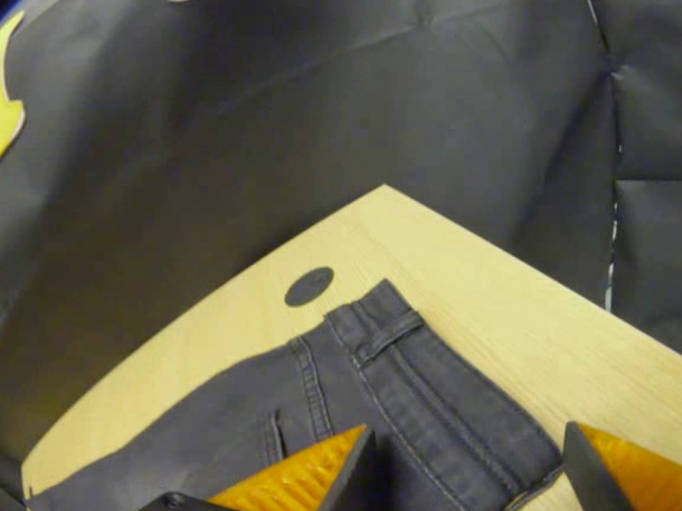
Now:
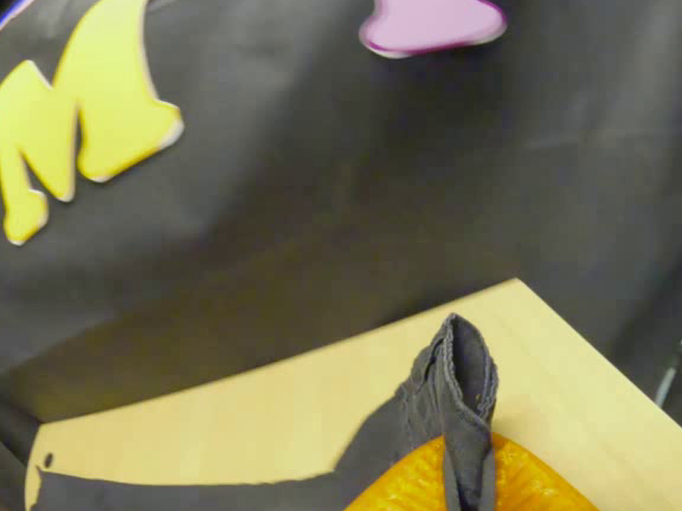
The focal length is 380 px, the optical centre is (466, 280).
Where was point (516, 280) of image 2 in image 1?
[384, 187]
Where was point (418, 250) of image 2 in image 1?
[249, 172]
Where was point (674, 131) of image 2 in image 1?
[519, 2]
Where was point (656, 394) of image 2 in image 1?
[602, 298]
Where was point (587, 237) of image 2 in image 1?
[445, 124]
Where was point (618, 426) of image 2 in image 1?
[479, 299]
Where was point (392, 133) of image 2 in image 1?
[195, 61]
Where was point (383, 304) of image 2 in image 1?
[232, 242]
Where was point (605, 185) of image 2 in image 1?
[449, 65]
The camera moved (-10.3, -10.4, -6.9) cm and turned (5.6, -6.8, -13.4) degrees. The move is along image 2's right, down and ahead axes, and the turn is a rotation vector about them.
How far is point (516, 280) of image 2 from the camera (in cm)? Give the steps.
Same point in image 1: (384, 187)
Lens distortion: too large to triangulate
Estimated depth ≈ 54.3 cm
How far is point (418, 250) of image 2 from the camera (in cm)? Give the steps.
Same point in image 1: (249, 172)
Lens distortion: too large to triangulate
Estimated depth ≈ 46.4 cm
